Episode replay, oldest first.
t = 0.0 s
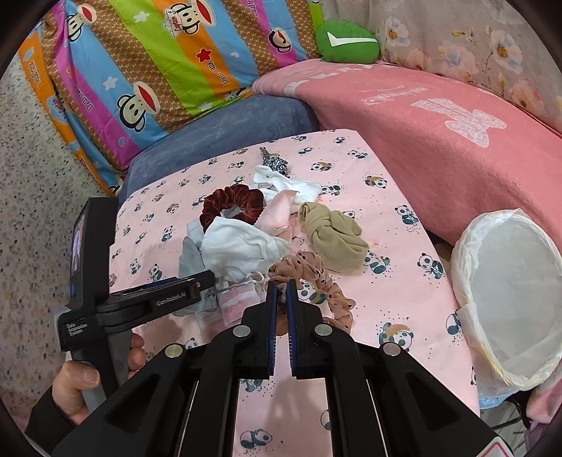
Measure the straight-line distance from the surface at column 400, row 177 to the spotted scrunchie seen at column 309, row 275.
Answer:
About 43 cm
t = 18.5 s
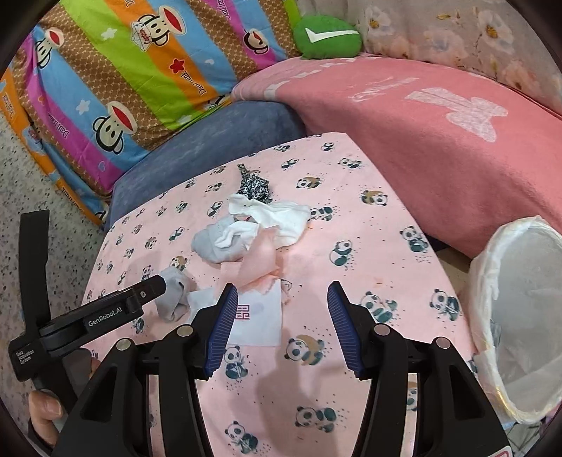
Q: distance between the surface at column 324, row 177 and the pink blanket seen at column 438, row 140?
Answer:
About 21 cm
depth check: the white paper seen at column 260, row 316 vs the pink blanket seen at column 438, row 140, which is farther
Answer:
The pink blanket
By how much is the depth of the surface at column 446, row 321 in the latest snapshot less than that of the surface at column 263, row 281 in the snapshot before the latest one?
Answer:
8 cm
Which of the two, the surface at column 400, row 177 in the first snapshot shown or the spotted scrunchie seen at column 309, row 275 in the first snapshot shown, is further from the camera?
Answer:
The surface at column 400, row 177 in the first snapshot shown
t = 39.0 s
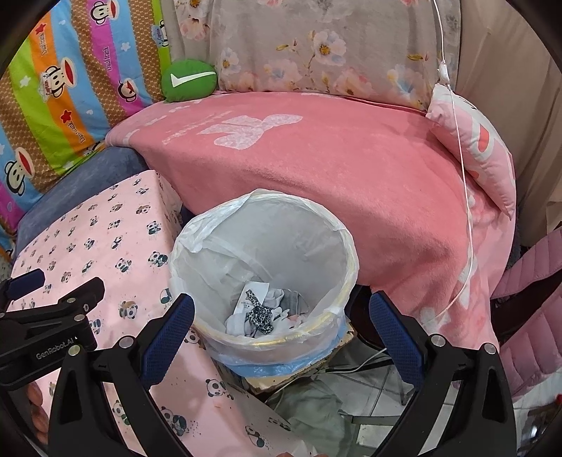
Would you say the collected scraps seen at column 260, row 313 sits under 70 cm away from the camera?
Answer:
Yes
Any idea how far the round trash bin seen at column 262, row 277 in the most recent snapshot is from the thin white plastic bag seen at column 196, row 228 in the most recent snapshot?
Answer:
About 22 cm
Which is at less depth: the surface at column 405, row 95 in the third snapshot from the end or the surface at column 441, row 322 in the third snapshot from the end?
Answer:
The surface at column 441, row 322 in the third snapshot from the end
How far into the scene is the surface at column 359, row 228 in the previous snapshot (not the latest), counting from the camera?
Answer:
About 24 cm
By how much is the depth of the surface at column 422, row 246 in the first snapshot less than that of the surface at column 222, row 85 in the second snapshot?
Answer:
56 cm
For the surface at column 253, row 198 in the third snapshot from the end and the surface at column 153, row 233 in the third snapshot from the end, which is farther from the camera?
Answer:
The surface at column 153, row 233 in the third snapshot from the end
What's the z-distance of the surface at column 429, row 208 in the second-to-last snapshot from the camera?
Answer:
About 35 cm
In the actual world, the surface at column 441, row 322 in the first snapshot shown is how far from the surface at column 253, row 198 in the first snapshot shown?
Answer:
About 26 cm
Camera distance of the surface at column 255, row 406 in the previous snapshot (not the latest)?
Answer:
About 15 cm
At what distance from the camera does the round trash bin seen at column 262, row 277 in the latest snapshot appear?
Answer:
About 48 cm
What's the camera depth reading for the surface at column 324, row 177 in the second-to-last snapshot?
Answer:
About 31 cm
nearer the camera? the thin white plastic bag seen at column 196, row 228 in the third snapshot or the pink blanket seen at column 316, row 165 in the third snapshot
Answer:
The thin white plastic bag
